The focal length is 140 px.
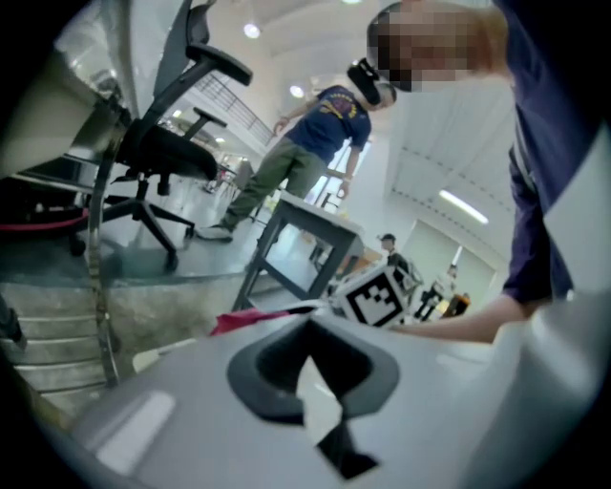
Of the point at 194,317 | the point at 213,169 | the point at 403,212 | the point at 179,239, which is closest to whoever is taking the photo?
the point at 213,169

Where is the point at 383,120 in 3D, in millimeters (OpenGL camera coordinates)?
(2316, 3791, -3221)

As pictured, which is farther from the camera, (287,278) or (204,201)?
(204,201)

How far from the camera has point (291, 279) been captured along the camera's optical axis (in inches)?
23.91

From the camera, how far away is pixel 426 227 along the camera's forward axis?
3409mm

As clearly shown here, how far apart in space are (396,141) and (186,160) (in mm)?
2704

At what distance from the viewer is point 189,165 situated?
33.5 cm

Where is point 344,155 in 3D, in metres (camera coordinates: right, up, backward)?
(1.299, 3.155, -4.433)

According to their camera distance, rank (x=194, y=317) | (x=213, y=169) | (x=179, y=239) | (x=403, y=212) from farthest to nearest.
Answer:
(x=403, y=212) > (x=179, y=239) > (x=194, y=317) > (x=213, y=169)

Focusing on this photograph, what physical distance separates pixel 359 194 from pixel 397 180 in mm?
1138

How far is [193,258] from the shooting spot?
0.56 meters

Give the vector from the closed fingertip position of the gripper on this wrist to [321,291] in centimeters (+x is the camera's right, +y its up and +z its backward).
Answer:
(4.9, -12.8, -43.7)

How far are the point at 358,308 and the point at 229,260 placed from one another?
0.78 m

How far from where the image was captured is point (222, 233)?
88.3cm

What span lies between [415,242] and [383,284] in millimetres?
4503

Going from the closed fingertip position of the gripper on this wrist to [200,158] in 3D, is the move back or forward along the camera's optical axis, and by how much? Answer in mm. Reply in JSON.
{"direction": "forward", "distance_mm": 228}

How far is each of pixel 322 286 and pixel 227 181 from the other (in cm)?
360.0

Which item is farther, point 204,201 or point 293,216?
point 204,201

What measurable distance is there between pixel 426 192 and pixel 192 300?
4396 millimetres

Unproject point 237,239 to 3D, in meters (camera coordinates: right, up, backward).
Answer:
(-0.576, 0.054, -1.121)

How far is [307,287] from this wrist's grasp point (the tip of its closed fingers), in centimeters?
51.9

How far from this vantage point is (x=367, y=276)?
0.14 m

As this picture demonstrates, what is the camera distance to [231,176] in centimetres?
307.8

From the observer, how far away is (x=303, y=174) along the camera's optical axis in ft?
2.65

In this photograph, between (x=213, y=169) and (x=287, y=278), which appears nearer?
(x=213, y=169)

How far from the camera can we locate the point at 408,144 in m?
1.92

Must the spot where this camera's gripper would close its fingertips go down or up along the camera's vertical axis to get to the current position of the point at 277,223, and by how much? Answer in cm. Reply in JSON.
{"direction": "up", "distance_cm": 15.3}
